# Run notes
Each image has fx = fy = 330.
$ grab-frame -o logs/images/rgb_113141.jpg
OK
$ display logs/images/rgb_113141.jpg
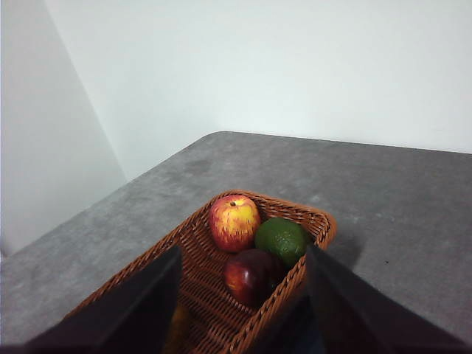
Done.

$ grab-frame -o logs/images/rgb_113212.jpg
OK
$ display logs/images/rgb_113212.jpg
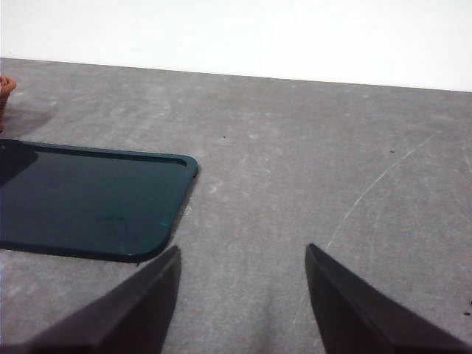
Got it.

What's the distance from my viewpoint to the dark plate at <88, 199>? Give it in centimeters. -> Approximately 32.9 cm.
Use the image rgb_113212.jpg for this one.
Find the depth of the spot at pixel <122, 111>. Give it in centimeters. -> Approximately 52.1 cm.
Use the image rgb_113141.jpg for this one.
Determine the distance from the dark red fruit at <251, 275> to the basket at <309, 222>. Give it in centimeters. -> Approximately 10.9 cm.
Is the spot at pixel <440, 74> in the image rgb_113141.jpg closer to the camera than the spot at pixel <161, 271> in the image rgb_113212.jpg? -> No.
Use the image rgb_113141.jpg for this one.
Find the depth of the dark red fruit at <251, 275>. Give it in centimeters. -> Approximately 34.1 cm.
